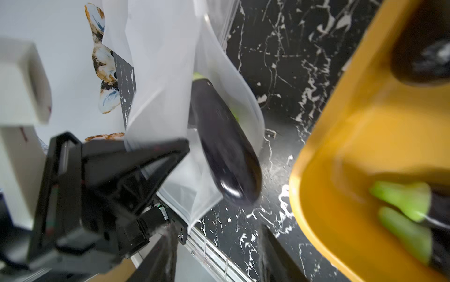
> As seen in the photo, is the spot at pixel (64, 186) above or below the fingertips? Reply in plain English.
In the photo, the spot at pixel (64, 186) is above the fingertips.
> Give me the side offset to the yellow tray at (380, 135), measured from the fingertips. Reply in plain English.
Taken left-right from the claw, the yellow tray at (380, 135) is located 5 inches to the right.
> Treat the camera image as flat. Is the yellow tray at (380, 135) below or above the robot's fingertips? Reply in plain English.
In the camera image, the yellow tray at (380, 135) is above the robot's fingertips.
